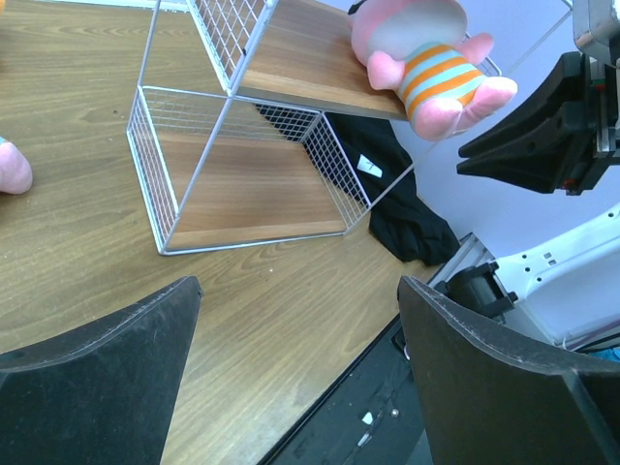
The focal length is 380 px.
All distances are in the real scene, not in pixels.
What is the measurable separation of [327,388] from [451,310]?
1.315 feet

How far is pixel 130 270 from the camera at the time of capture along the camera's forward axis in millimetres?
419

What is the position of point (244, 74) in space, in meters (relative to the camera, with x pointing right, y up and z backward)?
(-0.049, 0.118, -0.274)

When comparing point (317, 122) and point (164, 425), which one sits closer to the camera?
point (164, 425)

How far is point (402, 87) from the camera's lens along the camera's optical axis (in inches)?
14.76

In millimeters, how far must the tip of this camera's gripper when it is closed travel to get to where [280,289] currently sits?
367

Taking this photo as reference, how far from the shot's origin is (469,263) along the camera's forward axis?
0.781m

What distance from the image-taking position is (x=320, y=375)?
0.471m

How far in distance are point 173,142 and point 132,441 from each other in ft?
1.643

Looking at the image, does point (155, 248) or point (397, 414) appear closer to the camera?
point (155, 248)

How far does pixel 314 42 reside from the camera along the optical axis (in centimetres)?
38.4

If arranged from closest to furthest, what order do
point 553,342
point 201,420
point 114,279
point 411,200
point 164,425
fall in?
point 164,425, point 201,420, point 114,279, point 411,200, point 553,342

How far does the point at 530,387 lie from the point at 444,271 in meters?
0.699

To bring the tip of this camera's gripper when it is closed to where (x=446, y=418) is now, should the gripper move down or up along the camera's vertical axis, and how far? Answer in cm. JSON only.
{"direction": "down", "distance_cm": 2.9}

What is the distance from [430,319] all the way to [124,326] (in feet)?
0.273

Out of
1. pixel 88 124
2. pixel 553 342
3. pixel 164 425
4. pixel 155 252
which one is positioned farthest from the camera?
pixel 553 342

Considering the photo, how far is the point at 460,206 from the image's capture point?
0.838 meters

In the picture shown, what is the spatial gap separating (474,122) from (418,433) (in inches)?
15.43

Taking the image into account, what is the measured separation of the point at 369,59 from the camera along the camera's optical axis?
0.382m

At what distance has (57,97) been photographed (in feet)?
1.610

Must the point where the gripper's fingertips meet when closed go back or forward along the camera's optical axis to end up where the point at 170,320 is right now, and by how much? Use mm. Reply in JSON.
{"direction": "back", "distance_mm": 28}

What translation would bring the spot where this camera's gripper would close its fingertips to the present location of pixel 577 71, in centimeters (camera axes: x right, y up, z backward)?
(18.1, 12.8, -9.7)

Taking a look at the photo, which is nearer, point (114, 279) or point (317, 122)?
point (114, 279)

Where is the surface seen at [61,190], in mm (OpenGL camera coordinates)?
(-286, 53, -427)

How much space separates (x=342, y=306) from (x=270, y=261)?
12.3cm

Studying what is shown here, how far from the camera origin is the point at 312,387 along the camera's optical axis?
1.497 feet

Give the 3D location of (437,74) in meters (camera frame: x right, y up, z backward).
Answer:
(0.118, 0.154, -0.356)
